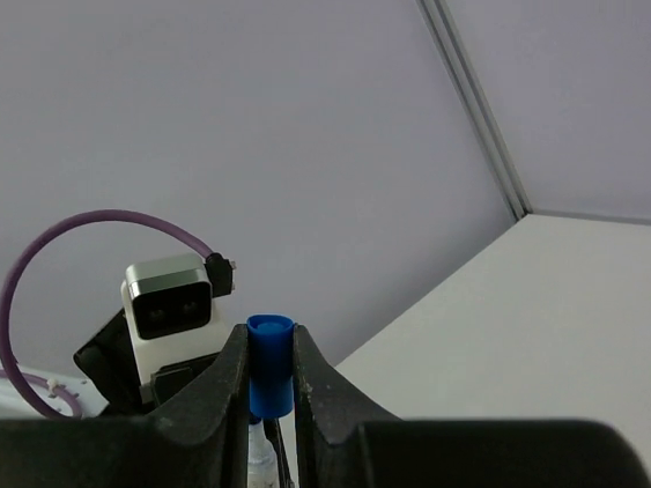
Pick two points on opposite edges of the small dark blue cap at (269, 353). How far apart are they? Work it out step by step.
Actual size ≈ 3.2 cm
Opposite edges: (269, 315), (269, 418)
Apparent size = 418 - 315 = 103 px
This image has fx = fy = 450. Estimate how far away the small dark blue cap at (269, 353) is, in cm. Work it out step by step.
Depth = focal length * actual size / apparent size = 450 * 3.2 / 103 = 14.0 cm
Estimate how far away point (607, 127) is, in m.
0.652
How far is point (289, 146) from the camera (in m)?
0.760
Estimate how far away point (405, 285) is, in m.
0.881
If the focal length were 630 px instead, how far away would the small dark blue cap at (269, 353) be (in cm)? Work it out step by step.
Depth = focal length * actual size / apparent size = 630 * 3.2 / 103 = 19.6 cm
